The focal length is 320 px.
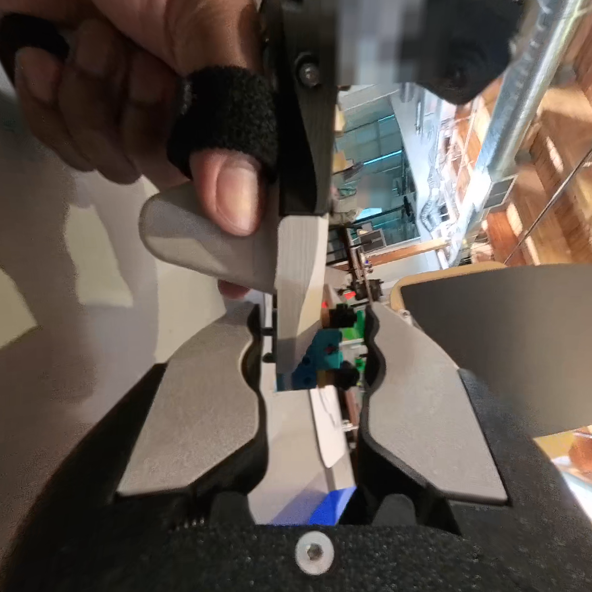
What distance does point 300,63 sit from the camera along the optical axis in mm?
96

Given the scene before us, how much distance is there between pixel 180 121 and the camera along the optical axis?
9.7 centimetres

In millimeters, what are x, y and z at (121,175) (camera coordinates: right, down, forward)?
(-71, -48, 144)

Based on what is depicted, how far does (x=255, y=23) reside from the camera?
0.105 m

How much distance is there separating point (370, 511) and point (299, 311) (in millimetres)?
104

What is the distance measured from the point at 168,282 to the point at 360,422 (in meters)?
0.176

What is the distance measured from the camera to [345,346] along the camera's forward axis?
133 mm

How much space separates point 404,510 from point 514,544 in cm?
1.9

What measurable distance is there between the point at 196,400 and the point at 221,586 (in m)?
0.042

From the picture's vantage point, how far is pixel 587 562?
47 millimetres

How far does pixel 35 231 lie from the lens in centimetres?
14.1

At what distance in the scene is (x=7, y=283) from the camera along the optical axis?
4.88 inches

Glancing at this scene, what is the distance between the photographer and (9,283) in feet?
0.410

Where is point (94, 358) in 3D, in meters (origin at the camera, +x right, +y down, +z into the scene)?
(-0.089, 0.029, 0.148)

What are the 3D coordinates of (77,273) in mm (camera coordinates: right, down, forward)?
(-97, -9, 153)

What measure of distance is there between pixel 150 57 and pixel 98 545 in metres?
0.139

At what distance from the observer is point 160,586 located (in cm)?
4.3

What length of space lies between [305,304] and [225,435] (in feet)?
0.170
